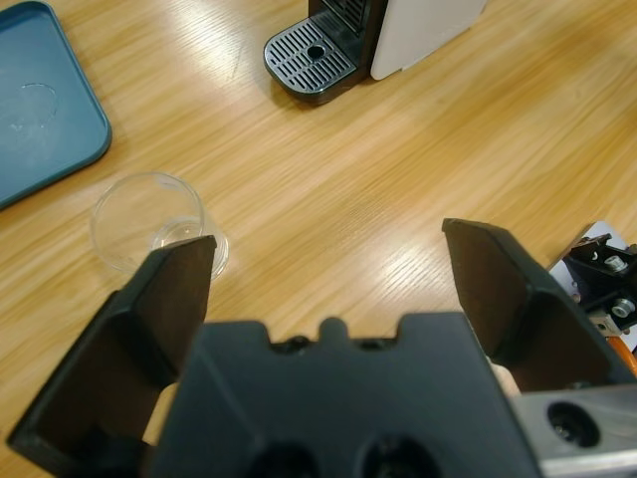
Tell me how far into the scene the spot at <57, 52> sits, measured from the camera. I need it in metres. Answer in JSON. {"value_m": 0.307}
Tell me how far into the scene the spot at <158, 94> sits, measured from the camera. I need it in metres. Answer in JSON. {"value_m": 0.311}
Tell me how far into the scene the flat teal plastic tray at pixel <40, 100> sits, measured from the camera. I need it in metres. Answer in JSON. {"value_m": 0.293}
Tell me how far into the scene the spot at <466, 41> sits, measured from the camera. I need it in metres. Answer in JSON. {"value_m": 0.365}
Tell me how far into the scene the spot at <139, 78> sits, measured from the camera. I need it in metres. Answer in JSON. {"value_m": 0.313}
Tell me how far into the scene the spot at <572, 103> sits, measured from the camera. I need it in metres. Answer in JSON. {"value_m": 0.358}
